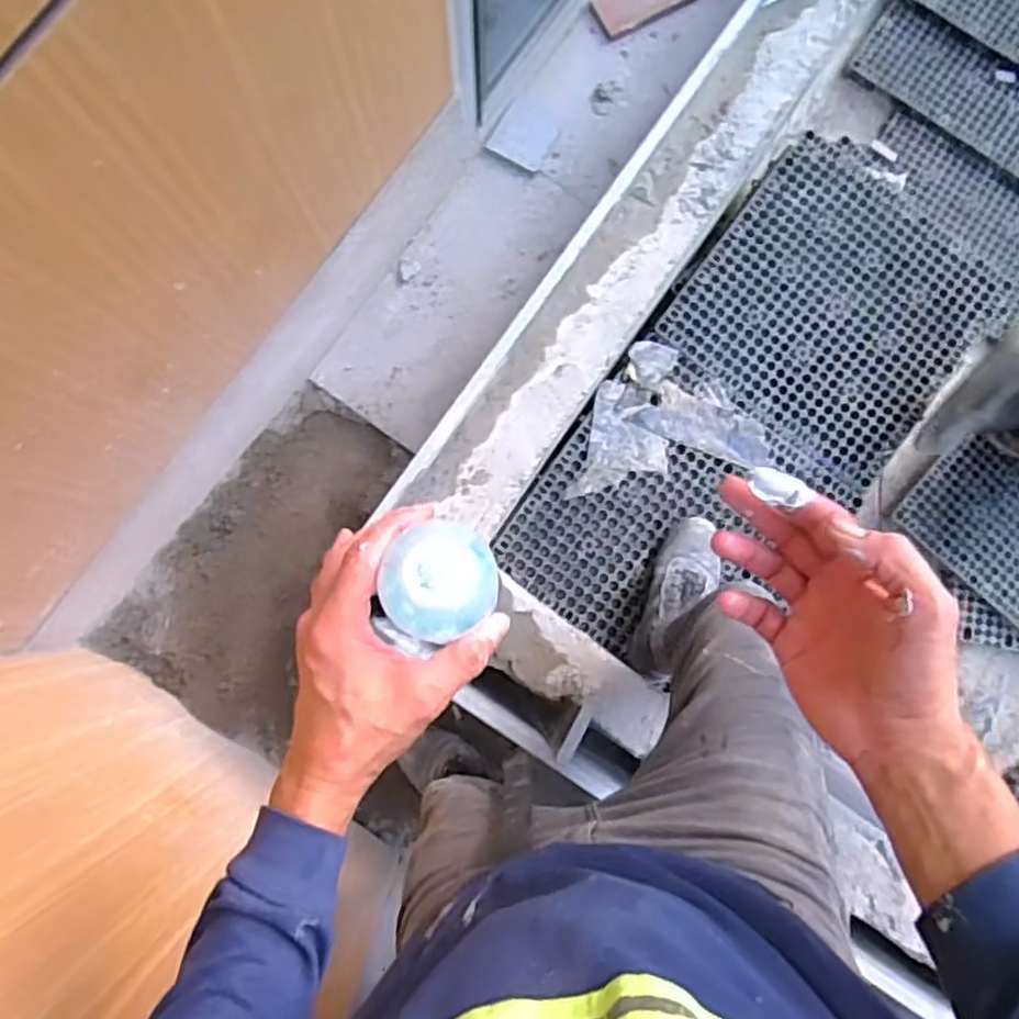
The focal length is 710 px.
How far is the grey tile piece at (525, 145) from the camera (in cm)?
144.2
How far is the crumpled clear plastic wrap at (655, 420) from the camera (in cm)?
130.2
